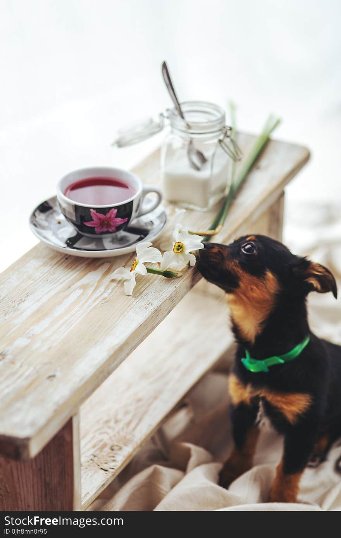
camera to the metal spoon distance pls
Measure in cm. Leave out the unit. 106.7
How far is the glass jar with lid from where the picture was taken? Measure in cm. Leave out the unit. 108.8
In this picture, how far from the camera is the white saucer near (x=88, y=245)? Measure in cm. Leave out the unit. 100.4
